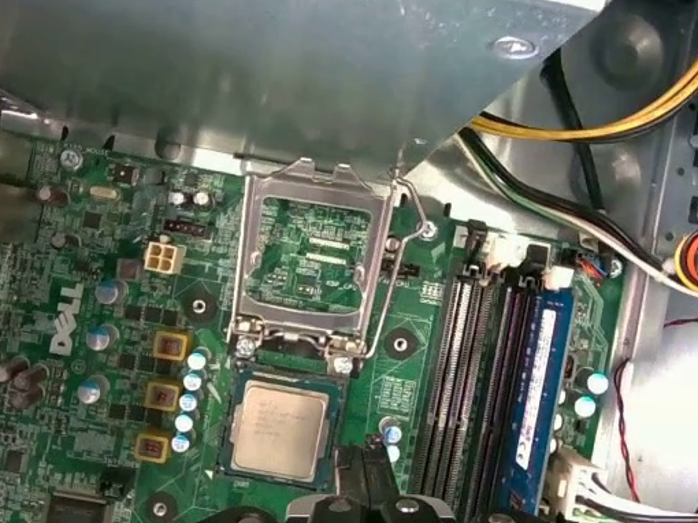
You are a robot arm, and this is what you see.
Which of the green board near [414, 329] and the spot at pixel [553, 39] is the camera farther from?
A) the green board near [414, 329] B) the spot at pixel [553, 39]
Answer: A
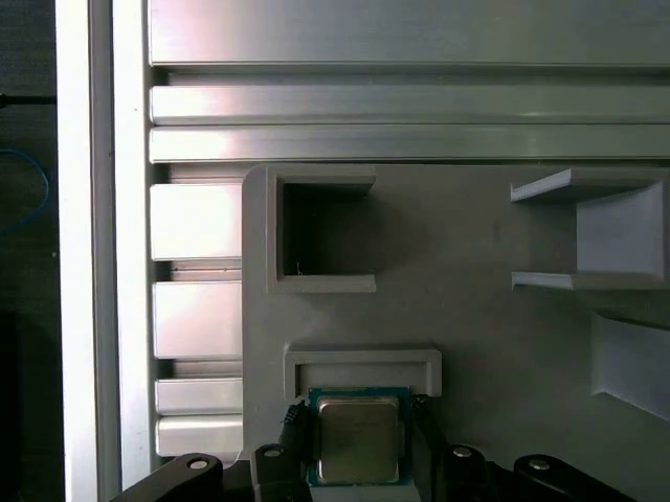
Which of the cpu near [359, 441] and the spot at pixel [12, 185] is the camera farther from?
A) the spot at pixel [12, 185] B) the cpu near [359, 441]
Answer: A
